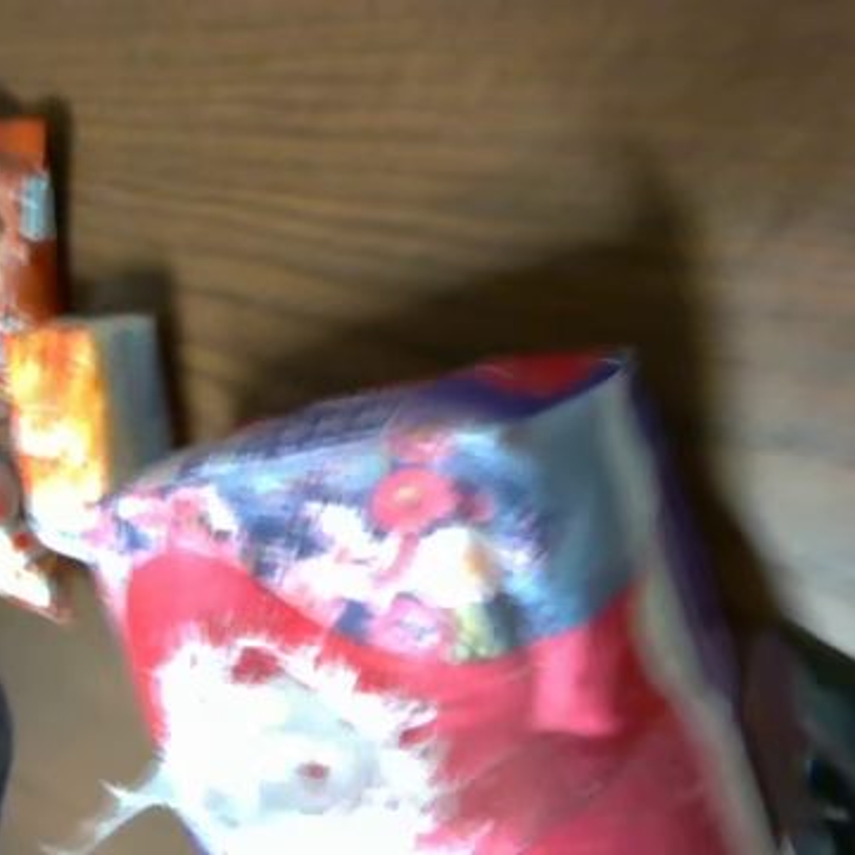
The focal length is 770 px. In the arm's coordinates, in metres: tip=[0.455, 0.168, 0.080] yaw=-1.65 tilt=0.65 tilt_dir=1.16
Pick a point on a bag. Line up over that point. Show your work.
Bag: at (431, 621)
Going straight down, the gripper lands at: (470, 613)
Error right in the image: about -0.007 m
Error up in the image: about -0.003 m
Image right, in the arm's axes = (cos(yaw), sin(yaw)) = (cos(-1.65), sin(-1.65)) = (-0.079, -0.997)
Image up, in the arm's axes = (-sin(yaw), cos(yaw)) = (0.997, -0.079)
Move = error right * image right + error up * image up = -0.007 * (-0.079, -0.997) + (-0.003) * (0.997, -0.079) = (-0.002, 0.007) m
Target = tip + move = (0.455, 0.168) + (-0.002, 0.007) = (0.453, 0.175) m
Distance to move = sqrt((-0.002)^2 + 0.007^2) = 0.007 m
Already lined up (within 0.02 m)? 0.007 < 0.02, so yes
